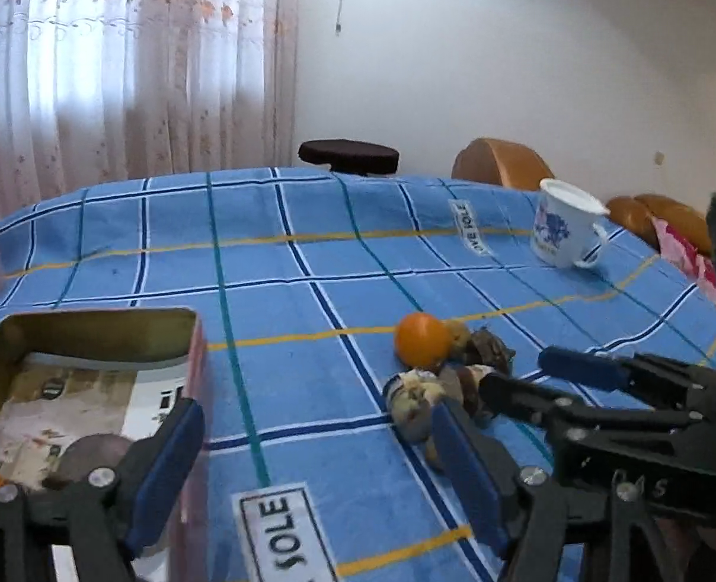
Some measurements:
Question: Which has the larger distance to the camera, the spot at (193, 448) or the spot at (283, 562)?
Answer: the spot at (283, 562)

Question: From the viewpoint of this shot, is the spot at (485, 23) under 1.3 metres away?
Answer: no

Question: Tell me how far it is between the spot at (283, 562) and the spot at (247, 133). No need to be exact.
Answer: 2.1 metres

Question: Could you estimate how far the spot at (422, 146) is from the camera? No need to be exact.
Answer: 2.4 metres

